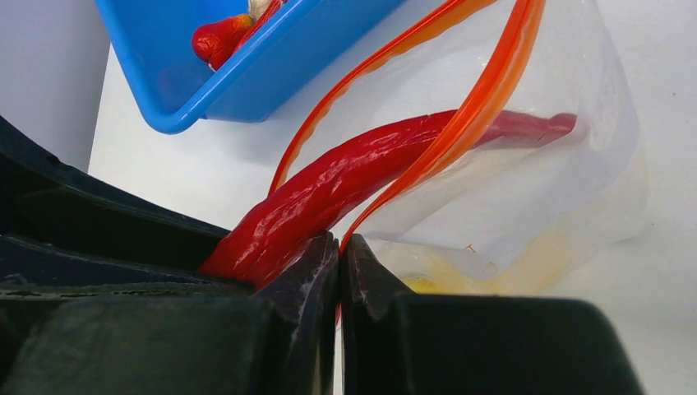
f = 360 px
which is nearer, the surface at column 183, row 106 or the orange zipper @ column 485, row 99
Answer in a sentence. Comparing the surface at column 183, row 106 with the orange zipper @ column 485, row 99, the nearer to the camera is the orange zipper @ column 485, row 99.
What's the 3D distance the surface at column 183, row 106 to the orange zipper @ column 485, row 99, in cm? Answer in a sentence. Between the surface at column 183, row 106 and the orange zipper @ column 485, row 99, the distance is 26 centimetres.
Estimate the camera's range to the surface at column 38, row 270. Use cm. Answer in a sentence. Seen from the camera, the surface at column 38, row 270 lies at a depth of 9 centimetres.
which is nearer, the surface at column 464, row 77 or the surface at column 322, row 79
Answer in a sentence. Between the surface at column 464, row 77 and the surface at column 322, row 79, the lens is nearest to the surface at column 464, row 77.
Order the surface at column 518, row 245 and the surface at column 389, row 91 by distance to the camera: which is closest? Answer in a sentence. The nearer to the camera, of the surface at column 518, row 245 and the surface at column 389, row 91, is the surface at column 518, row 245.
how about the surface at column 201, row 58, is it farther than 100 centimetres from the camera no
